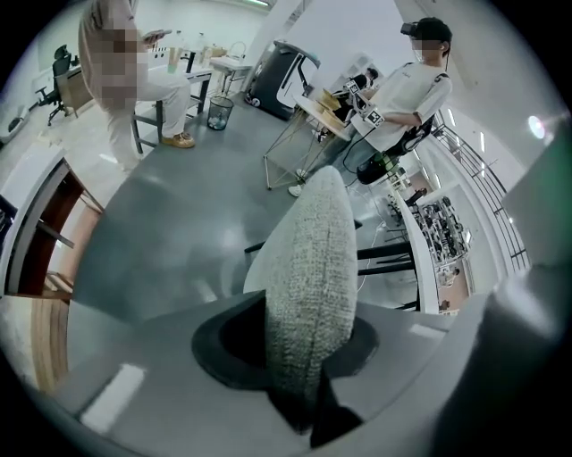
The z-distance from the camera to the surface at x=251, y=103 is 158 cm.
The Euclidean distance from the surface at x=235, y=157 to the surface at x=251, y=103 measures 136 cm.
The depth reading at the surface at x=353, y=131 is 70 cm.
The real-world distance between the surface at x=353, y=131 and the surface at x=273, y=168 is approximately 78 cm.
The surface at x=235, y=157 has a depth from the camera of 107 cm.
